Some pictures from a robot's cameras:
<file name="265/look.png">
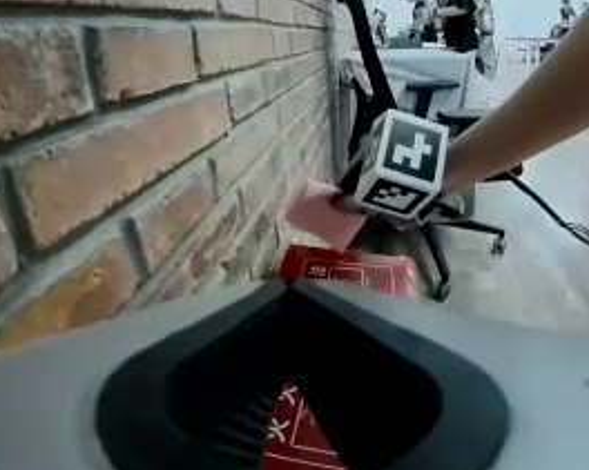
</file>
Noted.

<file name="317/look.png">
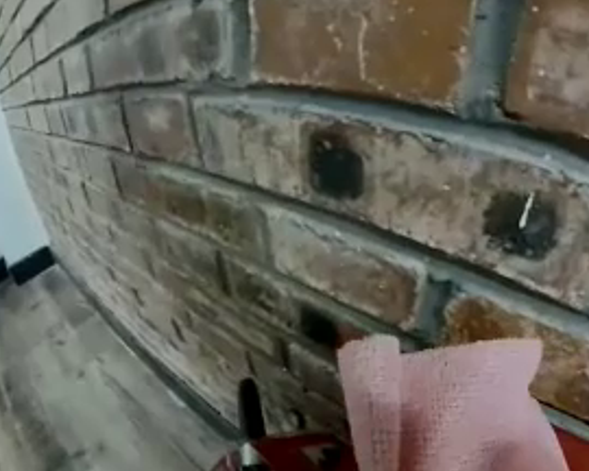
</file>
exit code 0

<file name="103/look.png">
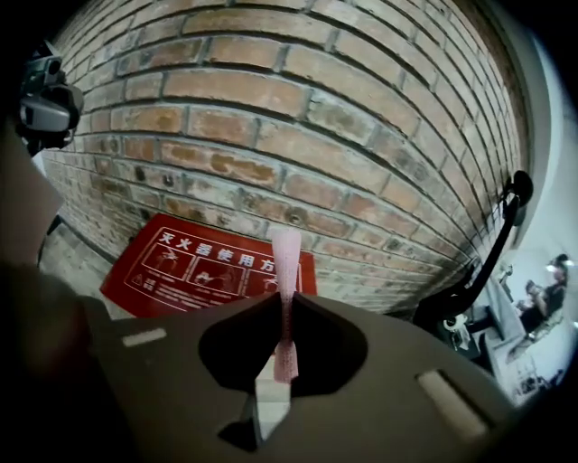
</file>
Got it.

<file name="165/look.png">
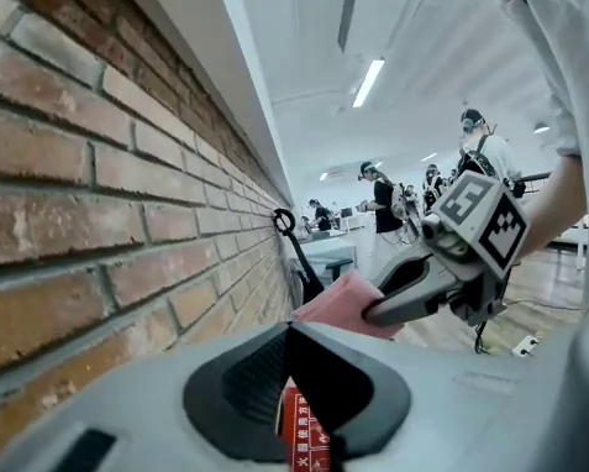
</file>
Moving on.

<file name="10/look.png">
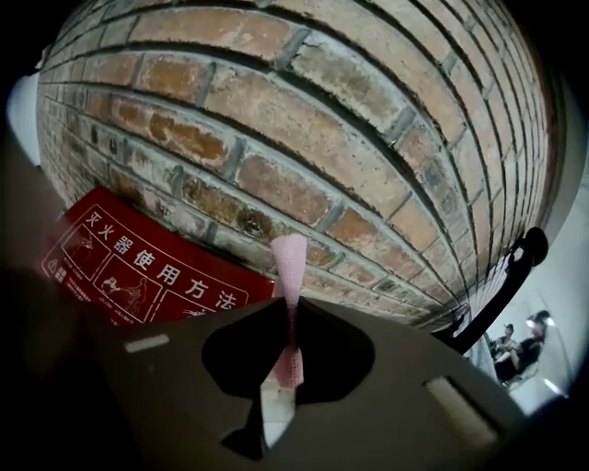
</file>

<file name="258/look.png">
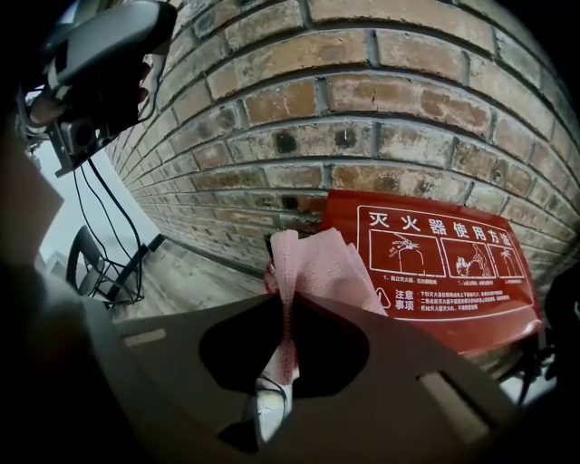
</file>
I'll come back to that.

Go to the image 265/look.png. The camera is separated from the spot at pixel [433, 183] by 29.6 centimetres.
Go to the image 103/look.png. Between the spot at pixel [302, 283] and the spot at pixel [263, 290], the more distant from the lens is the spot at pixel [302, 283].
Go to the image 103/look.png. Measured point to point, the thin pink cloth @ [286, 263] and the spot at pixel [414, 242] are 42.8 centimetres apart.
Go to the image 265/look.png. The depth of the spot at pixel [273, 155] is 50.3 centimetres.
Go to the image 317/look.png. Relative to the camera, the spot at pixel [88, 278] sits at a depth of 94.1 centimetres.
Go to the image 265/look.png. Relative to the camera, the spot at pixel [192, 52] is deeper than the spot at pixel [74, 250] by 8.1 centimetres.
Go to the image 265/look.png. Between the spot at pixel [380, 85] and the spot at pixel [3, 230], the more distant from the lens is the spot at pixel [380, 85].
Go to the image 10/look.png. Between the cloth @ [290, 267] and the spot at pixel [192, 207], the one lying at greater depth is the spot at pixel [192, 207].
